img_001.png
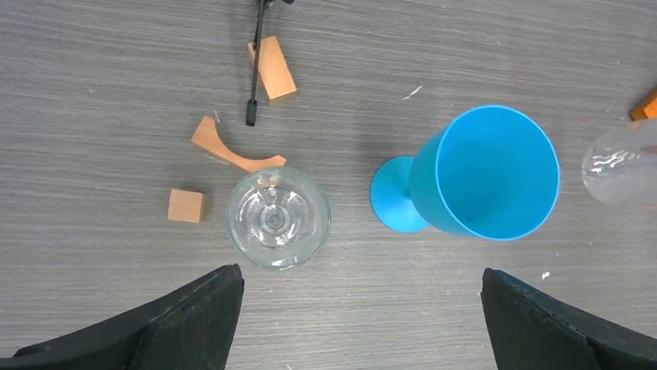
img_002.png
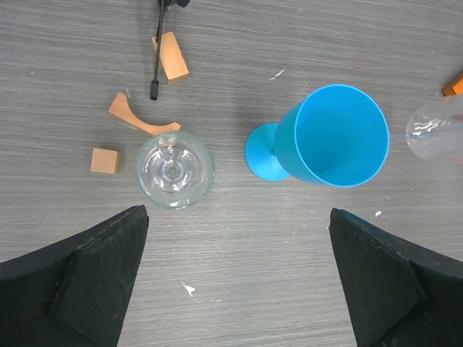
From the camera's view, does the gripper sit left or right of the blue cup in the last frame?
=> left
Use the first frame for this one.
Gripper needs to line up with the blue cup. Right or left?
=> right
